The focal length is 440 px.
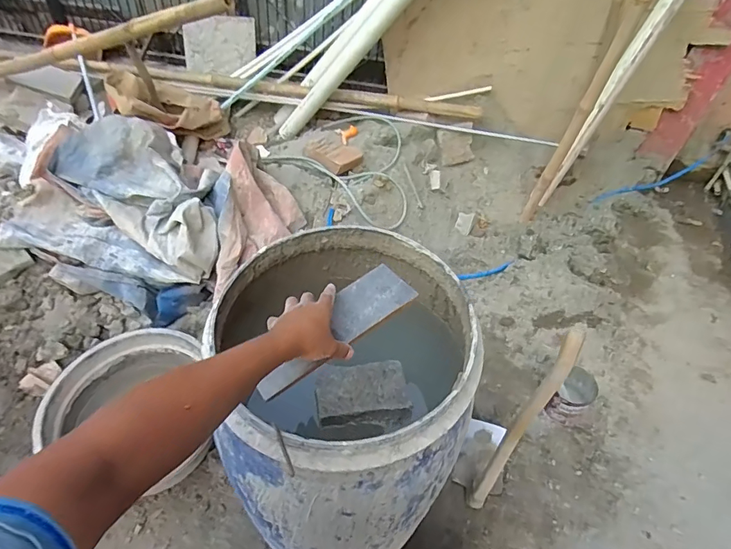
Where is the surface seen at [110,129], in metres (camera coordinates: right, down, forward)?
(-1.140, -0.648, 1.977)

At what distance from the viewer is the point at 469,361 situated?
0.648 m

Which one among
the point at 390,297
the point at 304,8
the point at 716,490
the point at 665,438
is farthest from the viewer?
the point at 304,8

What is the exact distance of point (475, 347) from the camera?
26.16 inches

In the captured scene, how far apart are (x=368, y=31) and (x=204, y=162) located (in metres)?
1.019

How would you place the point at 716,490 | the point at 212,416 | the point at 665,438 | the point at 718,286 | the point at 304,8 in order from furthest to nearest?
the point at 304,8 → the point at 718,286 → the point at 665,438 → the point at 716,490 → the point at 212,416

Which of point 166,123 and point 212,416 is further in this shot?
point 166,123

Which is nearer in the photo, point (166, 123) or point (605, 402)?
point (605, 402)

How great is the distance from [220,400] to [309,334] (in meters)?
0.134

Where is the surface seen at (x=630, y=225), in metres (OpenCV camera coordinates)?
(1.466, -0.272, 2.444)

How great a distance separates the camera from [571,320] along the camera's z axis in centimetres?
183.7

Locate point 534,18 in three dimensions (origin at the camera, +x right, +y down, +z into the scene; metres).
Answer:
(0.875, -1.325, 2.292)

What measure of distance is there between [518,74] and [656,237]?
3.882ft

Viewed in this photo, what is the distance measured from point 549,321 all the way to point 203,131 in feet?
6.402

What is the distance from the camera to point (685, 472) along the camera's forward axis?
1.489 m

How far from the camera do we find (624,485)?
1460 millimetres

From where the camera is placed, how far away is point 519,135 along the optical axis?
2546 millimetres

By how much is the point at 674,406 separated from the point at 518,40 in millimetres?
1922

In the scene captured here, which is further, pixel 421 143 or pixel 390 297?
pixel 421 143

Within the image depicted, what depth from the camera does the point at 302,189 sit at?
6.876ft

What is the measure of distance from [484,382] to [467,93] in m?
1.732

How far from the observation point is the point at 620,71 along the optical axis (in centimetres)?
215.0

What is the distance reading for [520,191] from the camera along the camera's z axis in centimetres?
252.1
